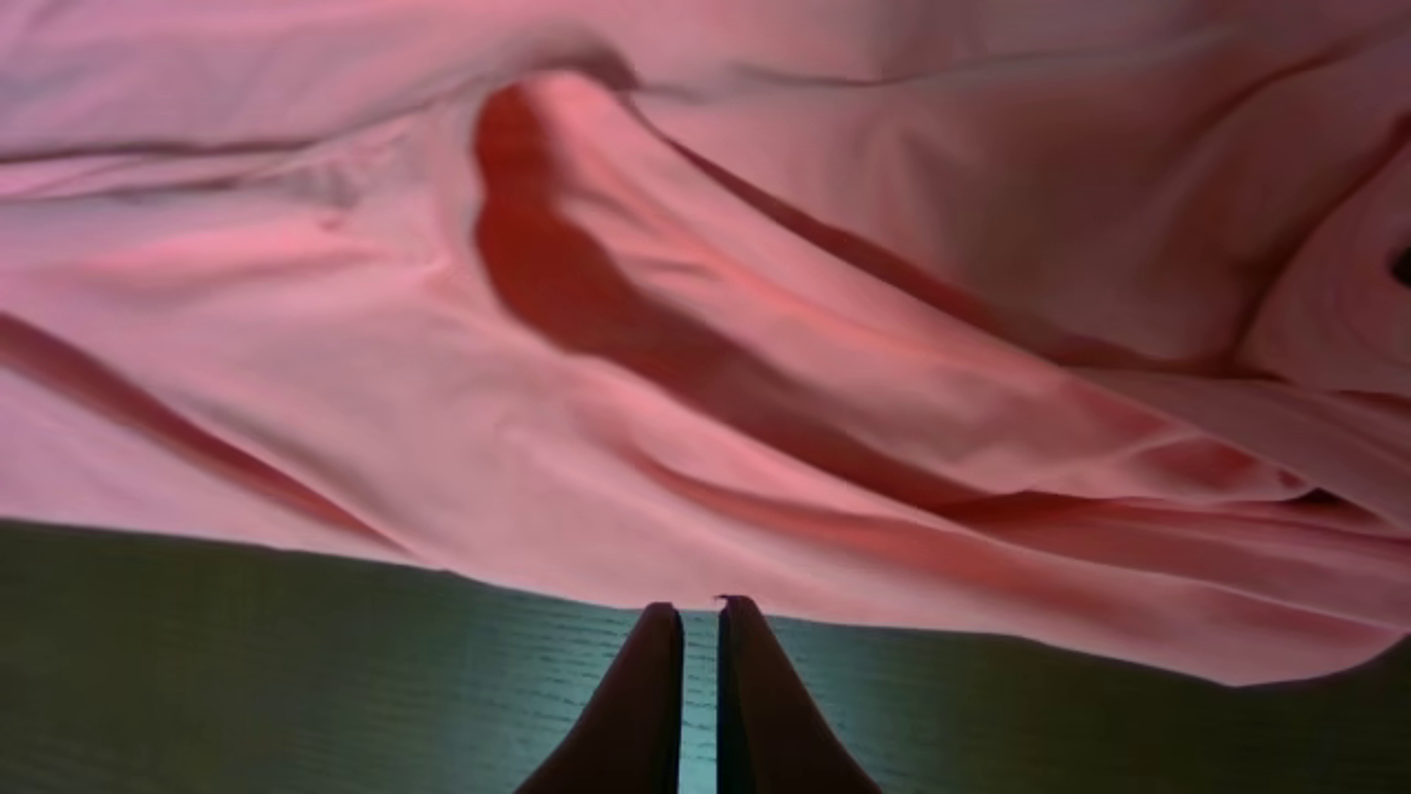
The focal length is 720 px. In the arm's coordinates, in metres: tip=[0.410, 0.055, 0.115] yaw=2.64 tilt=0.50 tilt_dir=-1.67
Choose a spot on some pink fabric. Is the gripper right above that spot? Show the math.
Pink fabric: pixel (860, 309)
Going straight down, the gripper lands at: (786, 523)
Gap right in the image ≈ 0.022 m
Gap up in the image ≈ 0.063 m
Image right, in the arm's axes = (cos(yaw), sin(yaw)) = (cos(2.64), sin(2.64)) = (-0.877, 0.481)
Image up, in the arm's axes = (-sin(yaw), cos(yaw)) = (-0.481, -0.877)
Move = gap right * image right + gap up * image up = 0.022 * (-0.877, 0.481) + 0.063 * (-0.481, -0.877) = (-0.050, -0.045) m
Goal = tip + move = (0.410, 0.055) + (-0.050, -0.045) = (0.360, 0.010) m
Length of the move = sqrt((-0.050)^2 + (-0.045)^2) = 0.067 m
Lined up (within 0.02 m)? 0.067 >= 0.02, so no
